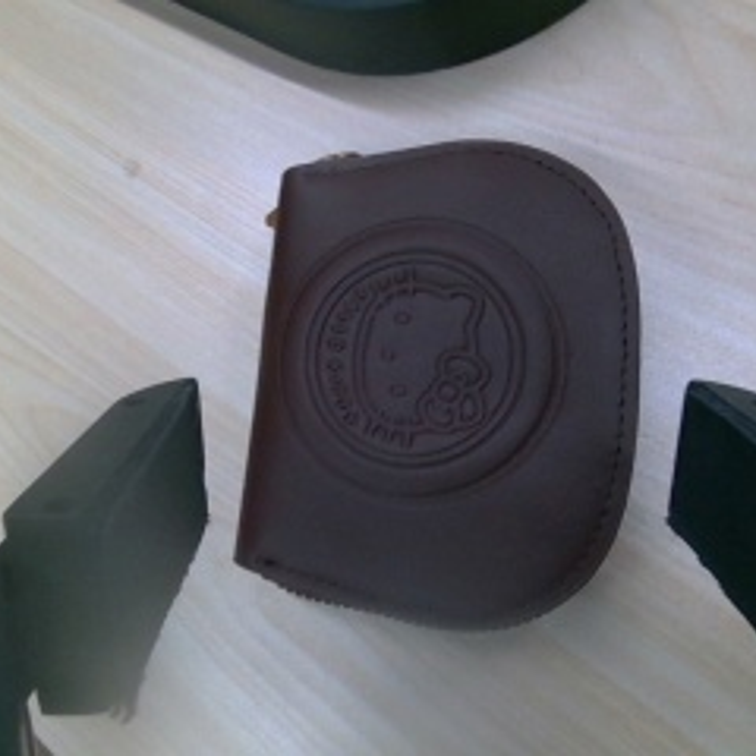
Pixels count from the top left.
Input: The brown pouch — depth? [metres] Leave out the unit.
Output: 0.147
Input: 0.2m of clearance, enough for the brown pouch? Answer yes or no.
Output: Yes.
